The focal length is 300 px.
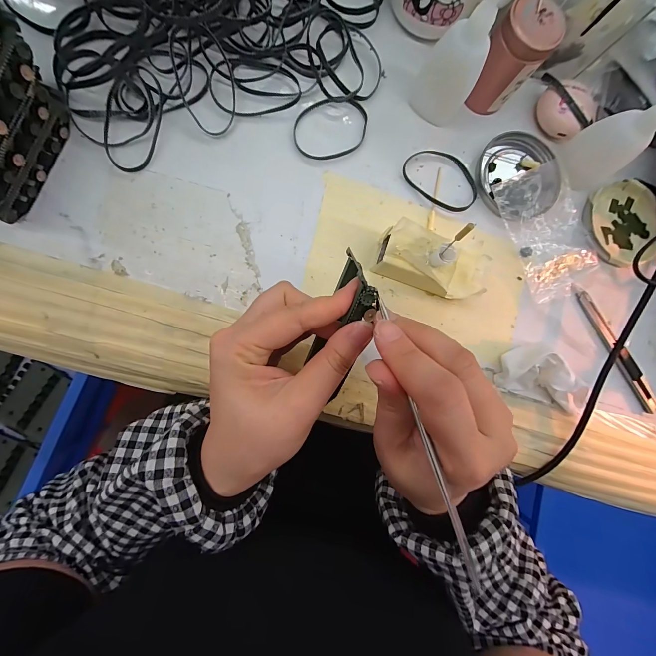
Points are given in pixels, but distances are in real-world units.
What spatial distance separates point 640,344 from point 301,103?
0.39 m

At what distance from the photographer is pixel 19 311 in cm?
21.3

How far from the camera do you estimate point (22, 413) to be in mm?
409

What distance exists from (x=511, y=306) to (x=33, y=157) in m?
0.39

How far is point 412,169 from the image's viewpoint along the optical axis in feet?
0.88

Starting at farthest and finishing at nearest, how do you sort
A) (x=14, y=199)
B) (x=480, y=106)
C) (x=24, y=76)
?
(x=480, y=106) > (x=14, y=199) > (x=24, y=76)

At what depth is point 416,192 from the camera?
26.8 cm

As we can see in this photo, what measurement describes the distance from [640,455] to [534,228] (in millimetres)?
229

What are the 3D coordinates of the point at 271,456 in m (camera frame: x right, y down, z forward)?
(-0.030, 0.068, 0.159)

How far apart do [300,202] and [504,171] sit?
0.19m

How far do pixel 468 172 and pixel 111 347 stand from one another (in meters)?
0.33

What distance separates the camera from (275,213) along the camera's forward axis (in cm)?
24.9

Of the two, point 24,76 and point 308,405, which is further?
point 24,76

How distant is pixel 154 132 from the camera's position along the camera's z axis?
0.767 ft

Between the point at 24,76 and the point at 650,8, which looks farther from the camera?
the point at 650,8

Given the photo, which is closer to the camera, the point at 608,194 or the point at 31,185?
the point at 31,185

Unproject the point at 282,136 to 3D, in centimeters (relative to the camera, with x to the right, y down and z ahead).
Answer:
(-3.8, -16.0, 25.2)

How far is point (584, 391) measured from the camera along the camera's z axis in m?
0.27

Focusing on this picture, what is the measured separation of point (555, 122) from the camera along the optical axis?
275 mm

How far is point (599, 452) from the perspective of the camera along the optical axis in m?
0.27

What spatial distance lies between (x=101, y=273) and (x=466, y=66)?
0.31 m

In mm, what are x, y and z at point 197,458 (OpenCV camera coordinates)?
(-75, 75, 175)

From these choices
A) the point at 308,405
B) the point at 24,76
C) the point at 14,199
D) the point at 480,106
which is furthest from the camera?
the point at 480,106
